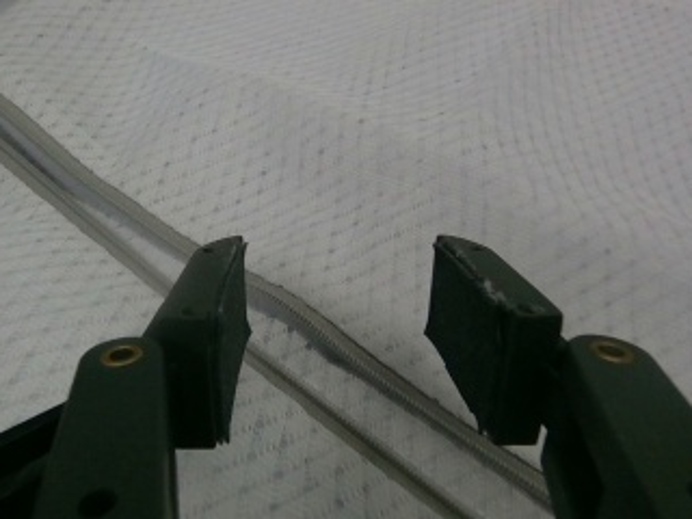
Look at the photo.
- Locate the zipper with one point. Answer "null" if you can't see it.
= (72, 200)
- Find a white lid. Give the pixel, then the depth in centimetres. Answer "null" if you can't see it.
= null
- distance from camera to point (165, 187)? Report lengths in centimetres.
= 15.1
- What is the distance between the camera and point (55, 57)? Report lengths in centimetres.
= 18.1
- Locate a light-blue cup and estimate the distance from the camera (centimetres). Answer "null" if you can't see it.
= null
